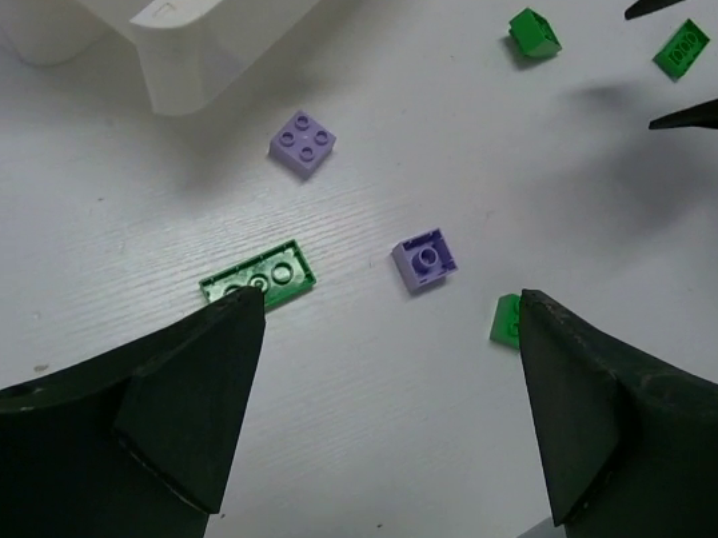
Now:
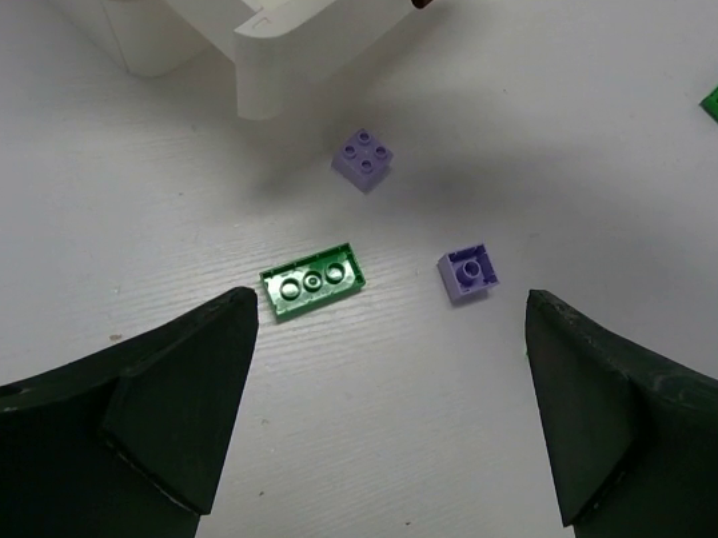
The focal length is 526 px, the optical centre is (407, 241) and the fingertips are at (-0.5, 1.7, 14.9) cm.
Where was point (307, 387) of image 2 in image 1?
[262, 398]
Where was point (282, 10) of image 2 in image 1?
out of view
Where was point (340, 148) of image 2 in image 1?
[277, 135]
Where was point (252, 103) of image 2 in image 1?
[168, 98]
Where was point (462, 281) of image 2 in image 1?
[419, 269]
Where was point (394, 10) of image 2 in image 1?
out of view
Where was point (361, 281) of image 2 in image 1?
[311, 279]
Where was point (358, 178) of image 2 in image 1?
[299, 166]
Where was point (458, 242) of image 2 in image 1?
[412, 228]
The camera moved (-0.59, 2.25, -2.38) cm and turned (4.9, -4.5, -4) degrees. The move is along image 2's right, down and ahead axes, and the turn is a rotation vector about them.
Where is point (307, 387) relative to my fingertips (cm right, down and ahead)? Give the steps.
Match in image 1: (262, 398)
Lens distortion: small
Without the rotation = (262, 398) rotated by (-4.9, 4.5, 4) degrees = (290, 435)
Disparity in y = 435 - 387 = 48 px
Pixels from centre = 435 - 241 = 194 px
Depth = (focal length * move down - pixels from centre * move ahead) / disparity = (526 * 2.25 - 194 * (-2.38)) / 48 = (1183.5 - (-461.72)) / 48 = 1645.22 / 48 = 34.3 cm
Right of the camera = (x - centre x) * depth / focal length = (307 - 407) * 34.3 / 526 = -6.5 cm
Down from the camera = (y - centre y) * depth / focal length = (387 - 241) * 34.3 / 526 = 9.5 cm
Offset = (right, down, depth) - fingertips = (-6.5, 9.5, 34.3) - (-0.5, 1.7, 14.9) = (-6.0, 7.8, 19.4) cm
Between the fingers? no
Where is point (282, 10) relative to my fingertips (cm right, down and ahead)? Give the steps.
Match in image 1: out of view, so can't triangulate
Estimated depth ~ 25.0 cm
Right of the camera = (x - centre x) * depth / focal length = (282 - 407) * 25.0 / 526 = -5.9 cm
Down from the camera = (y - centre y) * depth / focal length = (10 - 241) * 25.0 / 526 = -11.0 cm
Offset = (right, down, depth) - fingertips = (-5.9, -11.0, 25.0) - (-0.5, 1.7, 14.9) = (-5.4, -12.7, 10.1) cm
Between the fingers? no
